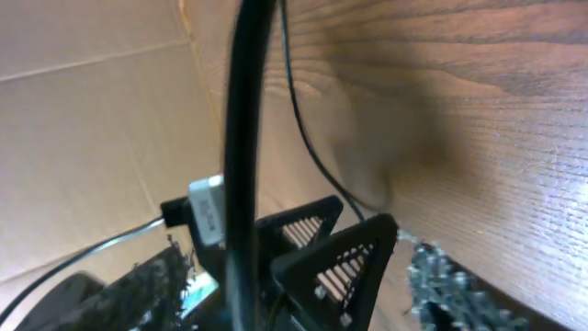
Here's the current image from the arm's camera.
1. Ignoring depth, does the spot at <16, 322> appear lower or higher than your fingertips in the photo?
In the photo, the spot at <16, 322> appears lower than the fingertips.
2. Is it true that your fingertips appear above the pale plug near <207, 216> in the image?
No.
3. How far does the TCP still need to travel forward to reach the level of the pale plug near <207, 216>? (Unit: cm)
The forward distance from the fingertips along the gripper's axis to the pale plug near <207, 216> is 8.6 centimetres.
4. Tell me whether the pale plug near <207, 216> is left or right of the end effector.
With the gripper as reference, the pale plug near <207, 216> sits to the left.
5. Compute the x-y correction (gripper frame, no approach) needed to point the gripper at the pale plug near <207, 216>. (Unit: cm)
To center the pale plug near <207, 216> on the tool axis, the gripper moves 5.4 centimetres left and 3.7 centimetres down.
